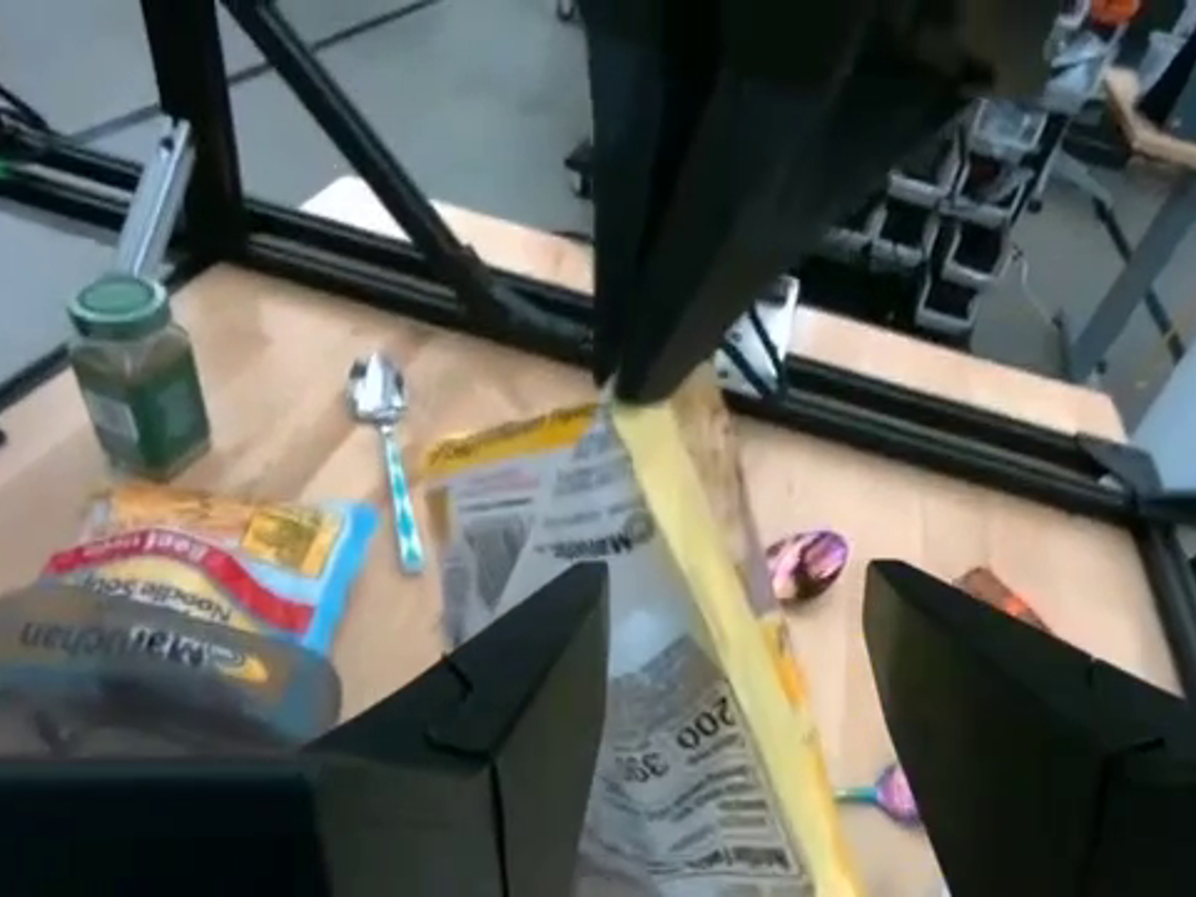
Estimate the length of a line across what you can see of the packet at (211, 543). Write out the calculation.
Actual size ≈ 12.4 cm
Opposite edges: (90, 511), (350, 581)
Size in the image = √((350 - 90)² + (581 - 511)²) = 269 px
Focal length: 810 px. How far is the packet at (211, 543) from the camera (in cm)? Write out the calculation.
Depth = focal length × actual size / size in the image = 810 × 12.4 / 269 = 37.3 cm
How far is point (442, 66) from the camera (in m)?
3.289
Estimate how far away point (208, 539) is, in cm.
38.2
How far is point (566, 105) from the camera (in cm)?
324.4
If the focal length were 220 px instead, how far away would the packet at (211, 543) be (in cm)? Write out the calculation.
Depth = focal length × actual size / size in the image = 220 × 12.4 / 269 = 10.1 cm
